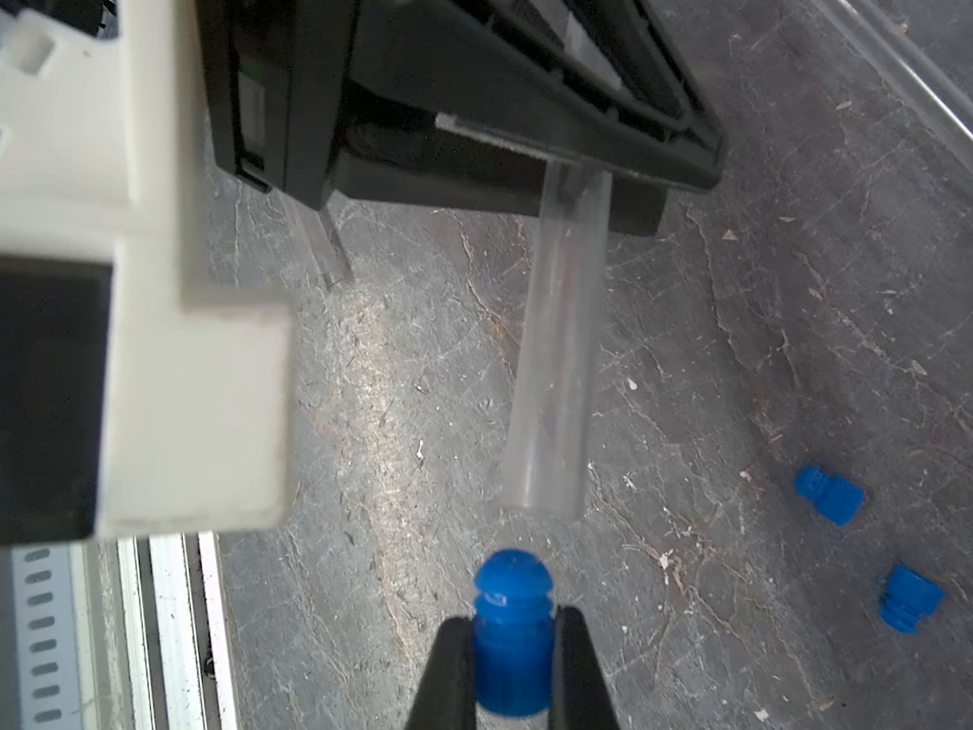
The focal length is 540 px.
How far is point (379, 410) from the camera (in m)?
0.27
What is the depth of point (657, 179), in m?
0.11
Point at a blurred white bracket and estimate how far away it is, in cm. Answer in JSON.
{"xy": [139, 224], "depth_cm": 5.9}
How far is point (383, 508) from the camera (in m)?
0.26
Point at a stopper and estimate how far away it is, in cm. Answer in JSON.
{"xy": [513, 663], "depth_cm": 8.7}
